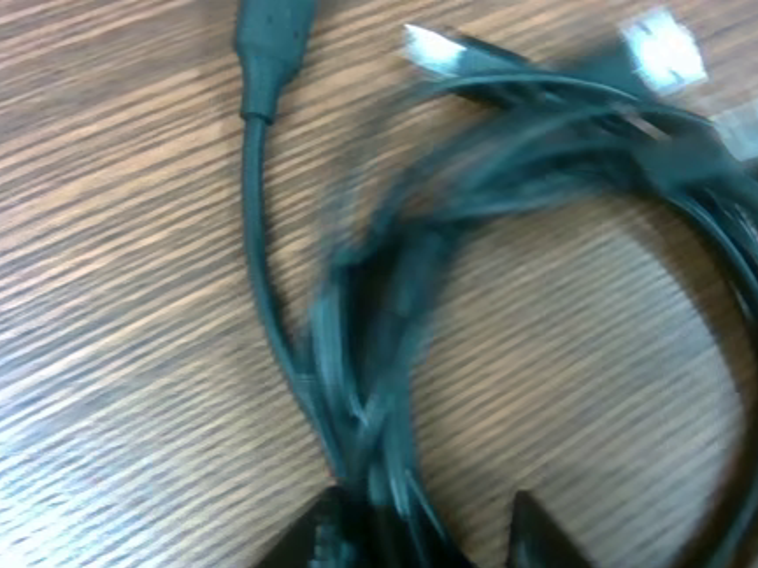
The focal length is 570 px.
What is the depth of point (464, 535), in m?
0.106
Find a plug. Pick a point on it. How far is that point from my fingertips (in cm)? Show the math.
Where the fingertips would meet: at (428, 518), depth ≈ 9.5 cm
Plug: at (260, 51), depth ≈ 11.3 cm
Ahead = object depth − fingertip depth = 11.3 − 9.5 = 1.8 cm
Right of the fingertips ≈ -3.4 cm
Down from the fingertips ≈ -8.7 cm
Total distance = √(ahead² + right² + down²) = √(1.8² + (-3.4)² + (-8.7)²) = 9.5 cm
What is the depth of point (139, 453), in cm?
10.0
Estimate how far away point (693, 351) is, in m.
0.121
